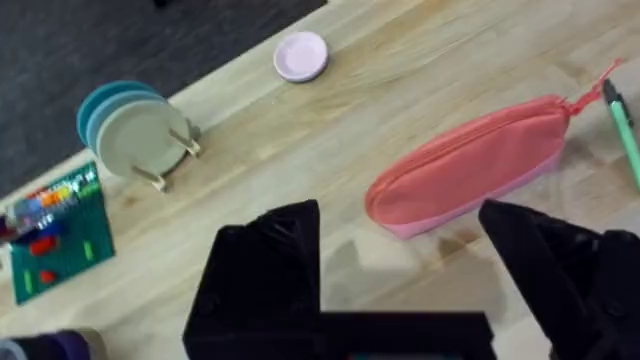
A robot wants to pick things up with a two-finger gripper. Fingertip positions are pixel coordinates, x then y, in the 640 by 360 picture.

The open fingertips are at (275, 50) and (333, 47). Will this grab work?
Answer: Yes

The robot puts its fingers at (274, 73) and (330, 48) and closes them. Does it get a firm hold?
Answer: Yes

